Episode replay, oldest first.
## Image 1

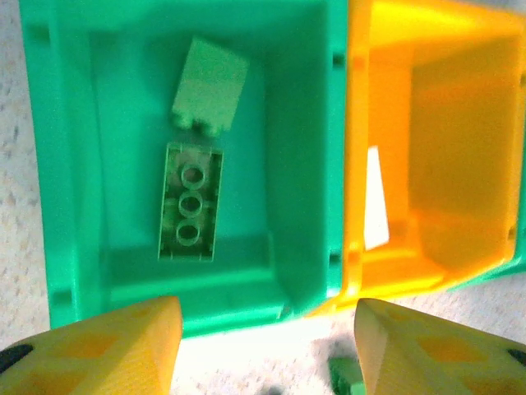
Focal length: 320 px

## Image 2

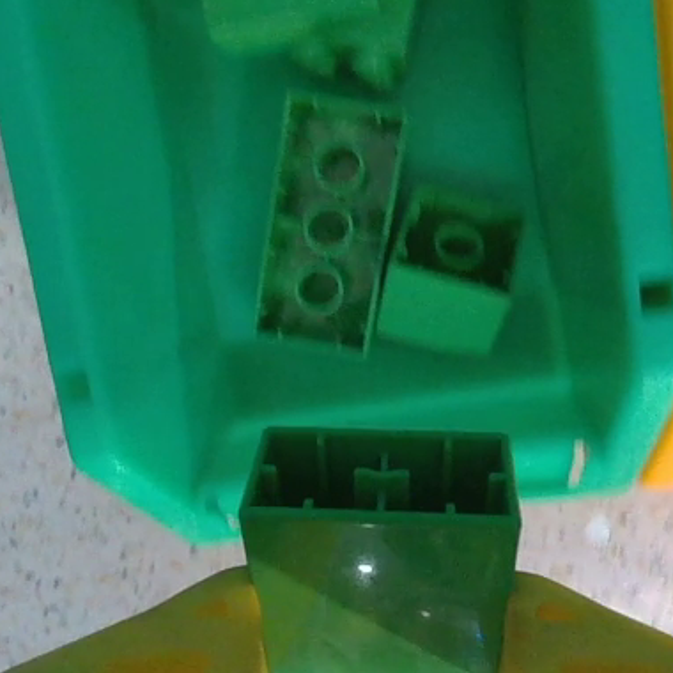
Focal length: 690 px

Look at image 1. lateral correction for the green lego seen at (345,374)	right
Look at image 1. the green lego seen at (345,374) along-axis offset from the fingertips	0.084 m
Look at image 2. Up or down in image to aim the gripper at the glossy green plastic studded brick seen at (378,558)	up
